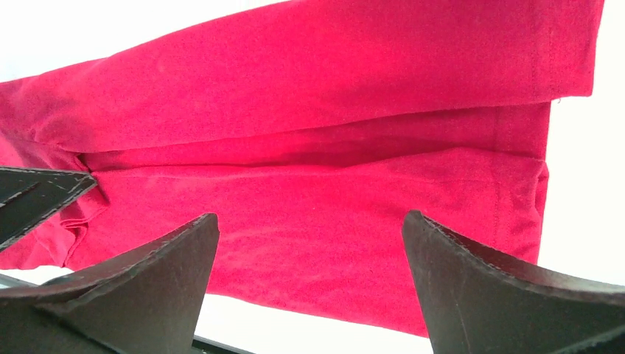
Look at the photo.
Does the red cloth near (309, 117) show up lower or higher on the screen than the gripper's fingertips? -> The red cloth near (309, 117) is higher in the image.
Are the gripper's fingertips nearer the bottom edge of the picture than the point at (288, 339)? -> No.
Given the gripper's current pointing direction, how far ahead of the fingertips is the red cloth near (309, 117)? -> 7.6 centimeters along the approach axis.
